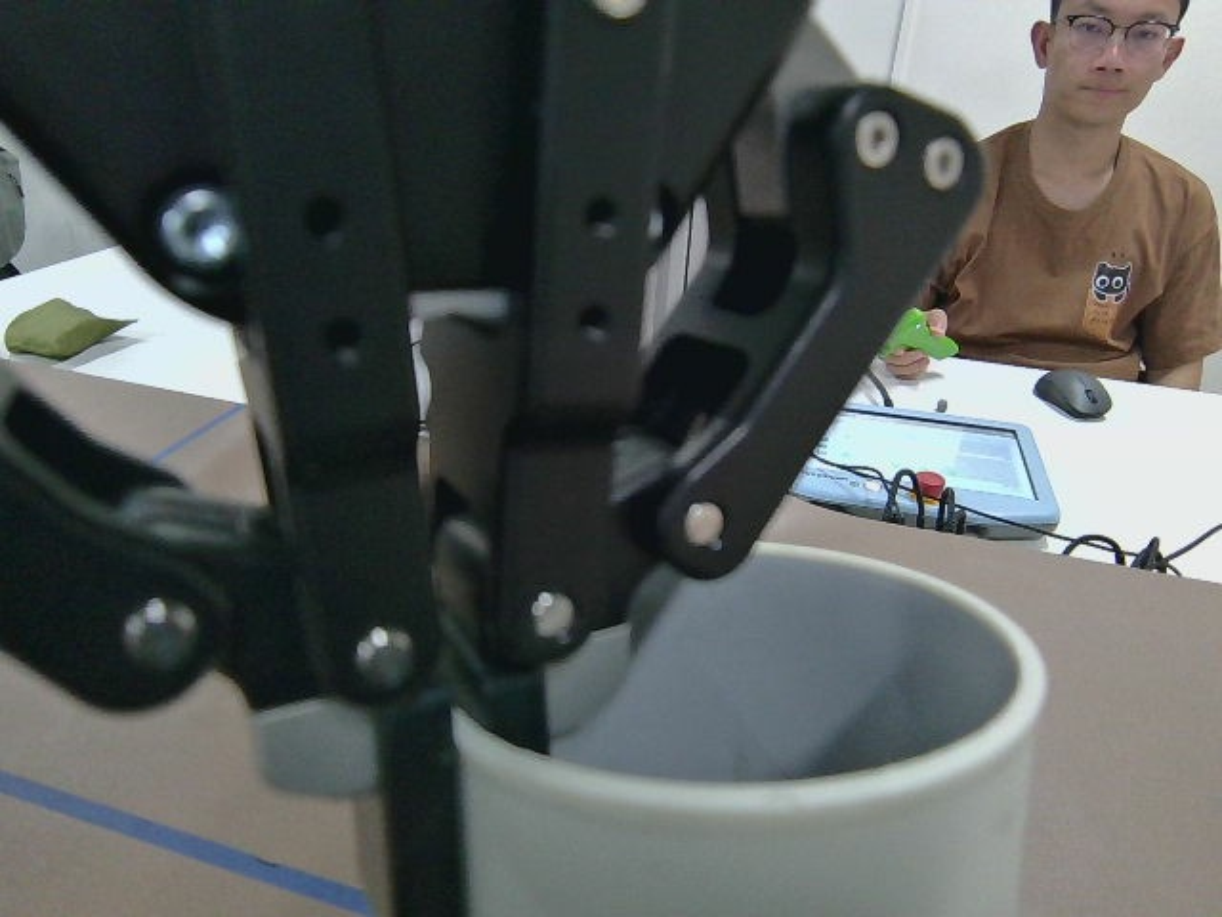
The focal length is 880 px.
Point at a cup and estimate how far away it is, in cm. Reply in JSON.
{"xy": [808, 746], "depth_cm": 16.0}
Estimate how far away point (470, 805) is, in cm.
10.6
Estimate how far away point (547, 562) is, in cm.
10.2
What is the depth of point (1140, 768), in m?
0.459
